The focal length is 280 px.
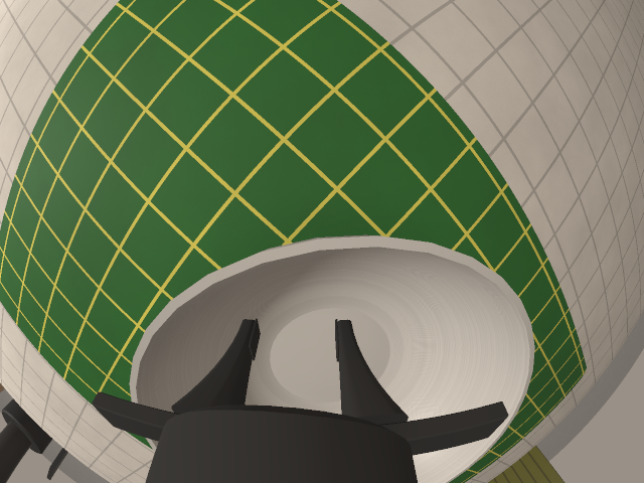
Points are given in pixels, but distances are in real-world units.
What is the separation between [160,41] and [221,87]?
54 millimetres

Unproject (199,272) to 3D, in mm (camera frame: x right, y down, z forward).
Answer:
(-68, 17, 144)

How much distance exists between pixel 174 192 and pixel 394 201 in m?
0.118

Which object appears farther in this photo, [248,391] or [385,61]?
[248,391]

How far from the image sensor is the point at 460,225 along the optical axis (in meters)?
0.149

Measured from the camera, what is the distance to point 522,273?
16.1 centimetres

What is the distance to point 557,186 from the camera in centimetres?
14.9

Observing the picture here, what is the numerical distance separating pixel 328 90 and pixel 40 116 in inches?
8.00

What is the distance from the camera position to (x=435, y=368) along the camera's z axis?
0.489ft

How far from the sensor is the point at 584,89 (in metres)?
0.132

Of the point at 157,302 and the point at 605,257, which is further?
the point at 605,257

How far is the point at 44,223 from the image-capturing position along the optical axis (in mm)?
127

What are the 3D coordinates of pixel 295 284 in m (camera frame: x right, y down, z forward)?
(-0.013, 0.021, 0.133)

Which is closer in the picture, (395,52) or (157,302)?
(395,52)

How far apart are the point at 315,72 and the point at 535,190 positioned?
0.159 metres

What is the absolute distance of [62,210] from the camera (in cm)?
12.7

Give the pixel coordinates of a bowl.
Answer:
[394, 315]

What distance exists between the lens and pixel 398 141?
0.136 meters
